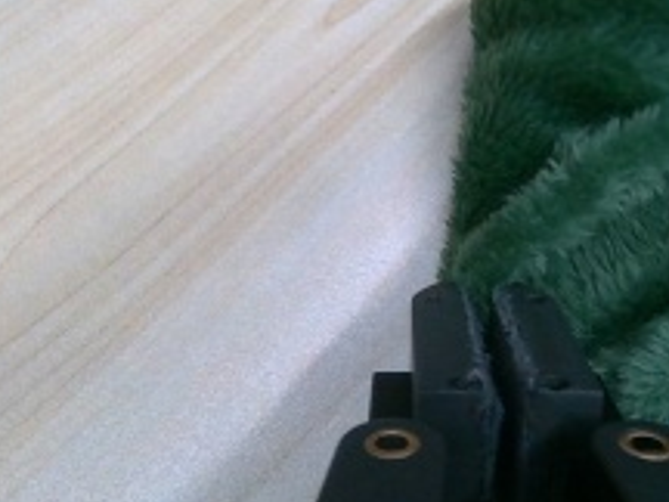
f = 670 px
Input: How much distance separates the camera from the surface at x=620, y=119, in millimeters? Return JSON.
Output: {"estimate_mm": 91}
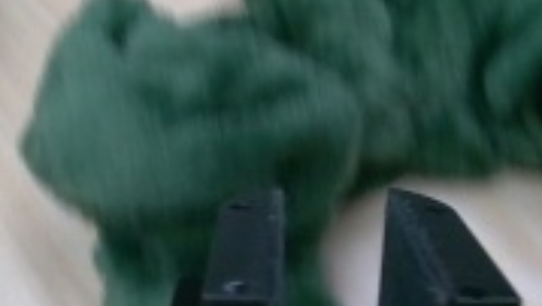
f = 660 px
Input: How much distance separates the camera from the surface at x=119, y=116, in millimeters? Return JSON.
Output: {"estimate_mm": 165}
